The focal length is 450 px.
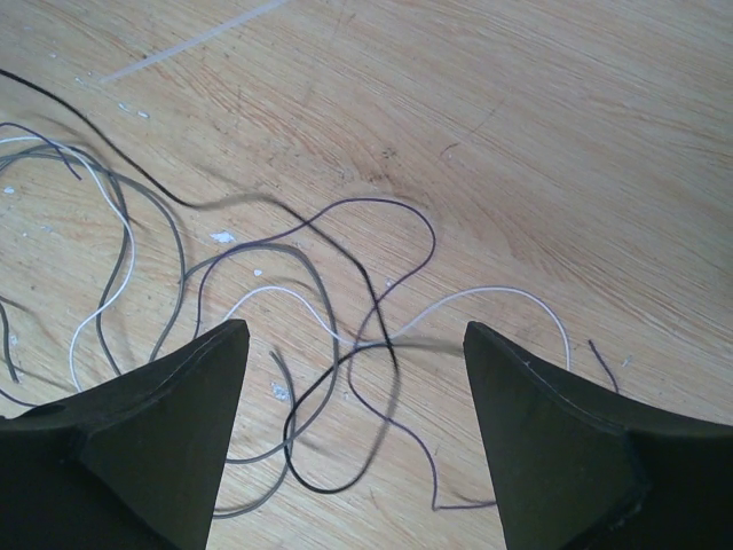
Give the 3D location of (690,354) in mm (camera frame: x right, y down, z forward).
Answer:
(224, 54, 310)

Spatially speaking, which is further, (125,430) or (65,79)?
(65,79)

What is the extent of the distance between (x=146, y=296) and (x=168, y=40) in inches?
7.22

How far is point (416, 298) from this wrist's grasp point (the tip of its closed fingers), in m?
0.17

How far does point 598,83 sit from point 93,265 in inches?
14.98

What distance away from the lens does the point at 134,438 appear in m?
0.07

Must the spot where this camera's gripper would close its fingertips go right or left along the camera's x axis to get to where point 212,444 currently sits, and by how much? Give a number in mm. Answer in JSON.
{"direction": "left", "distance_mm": 34}

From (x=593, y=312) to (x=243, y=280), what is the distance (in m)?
0.25

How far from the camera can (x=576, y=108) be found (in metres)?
0.32

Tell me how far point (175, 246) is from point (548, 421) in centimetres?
29.1

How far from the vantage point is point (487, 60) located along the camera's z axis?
31.6cm

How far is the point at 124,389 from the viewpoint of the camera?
87 mm

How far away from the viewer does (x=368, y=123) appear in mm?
317

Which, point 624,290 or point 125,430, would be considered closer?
point 125,430

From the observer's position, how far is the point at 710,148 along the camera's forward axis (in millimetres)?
313

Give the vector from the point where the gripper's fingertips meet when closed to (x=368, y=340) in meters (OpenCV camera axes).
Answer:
(0.005, 0.026, 0.165)

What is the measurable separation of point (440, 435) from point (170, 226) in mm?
240

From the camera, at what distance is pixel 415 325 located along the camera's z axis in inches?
12.35

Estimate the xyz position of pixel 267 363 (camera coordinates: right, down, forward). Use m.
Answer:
(-0.071, 0.060, 0.314)

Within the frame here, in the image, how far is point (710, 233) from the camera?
31.2 centimetres

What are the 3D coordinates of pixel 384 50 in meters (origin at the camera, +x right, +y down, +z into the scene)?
(0.011, -0.161, 0.317)

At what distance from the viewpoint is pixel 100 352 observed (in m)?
0.32

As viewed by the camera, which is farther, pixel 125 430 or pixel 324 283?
pixel 324 283

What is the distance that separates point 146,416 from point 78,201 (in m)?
0.30

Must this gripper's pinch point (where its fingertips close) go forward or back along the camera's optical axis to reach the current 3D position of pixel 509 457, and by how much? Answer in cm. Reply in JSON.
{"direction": "back", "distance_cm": 4.2}
